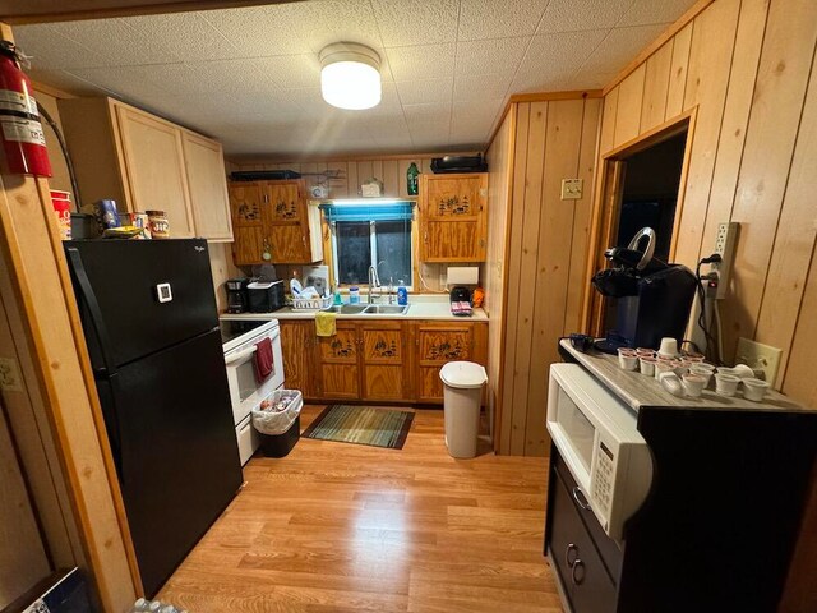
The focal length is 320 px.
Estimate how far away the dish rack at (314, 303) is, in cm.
321.3
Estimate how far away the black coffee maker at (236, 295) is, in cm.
315.4
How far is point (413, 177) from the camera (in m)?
3.16
